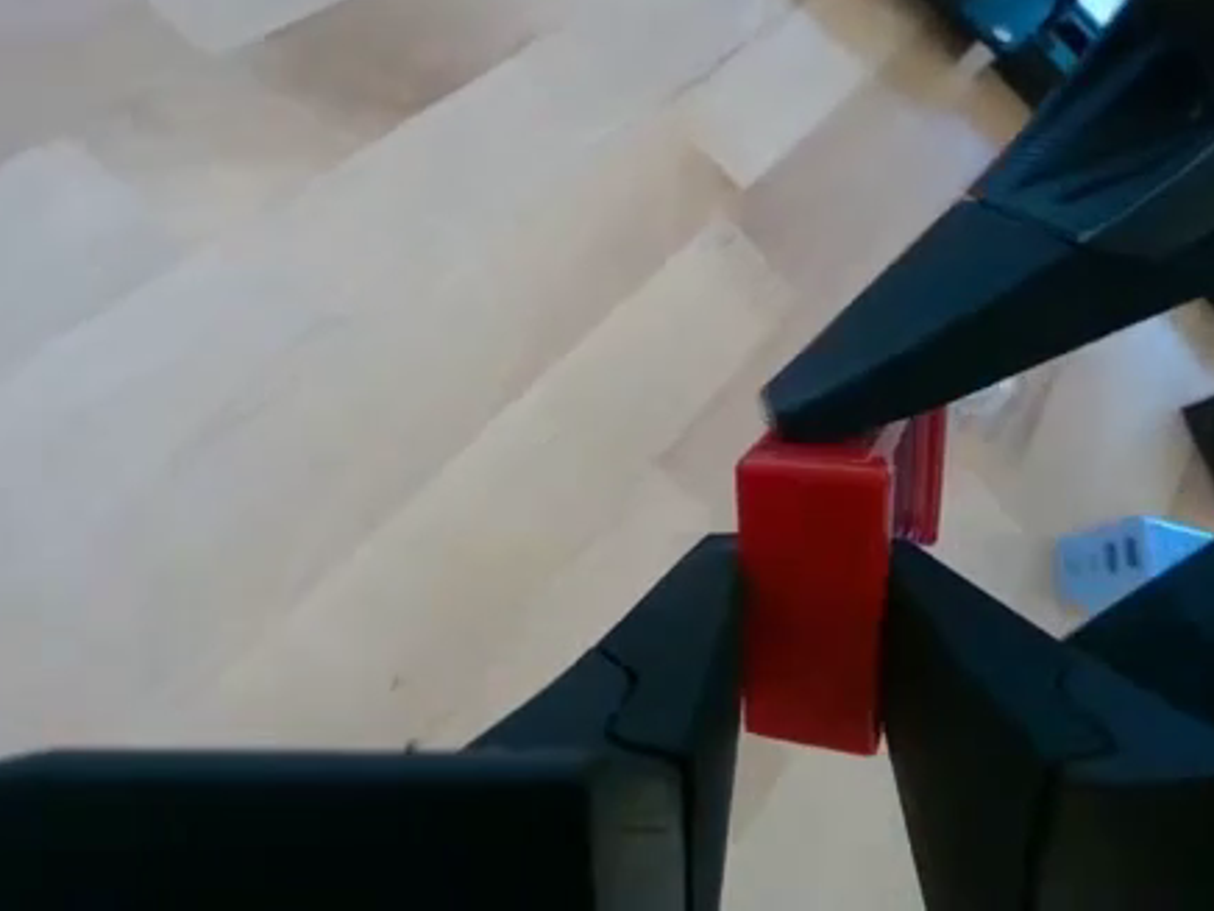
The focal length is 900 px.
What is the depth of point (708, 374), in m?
0.322
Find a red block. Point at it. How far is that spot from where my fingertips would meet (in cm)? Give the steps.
Where the fingertips would meet: at (801, 577), depth ≈ 11.0 cm
Red block: at (814, 600), depth ≈ 9.5 cm
Ahead = object depth − fingertip depth = 9.5 − 11.0 = -1.5 cm
Right of the fingertips ≈ 0.0 cm
Down from the fingertips ≈ 0.0 cm
Total distance = √(ahead² + right² + down²) = √((-1.5)² + 0.0² + 0.0²) = 1.5 cm
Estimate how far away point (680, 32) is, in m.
0.377
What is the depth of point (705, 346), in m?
0.326
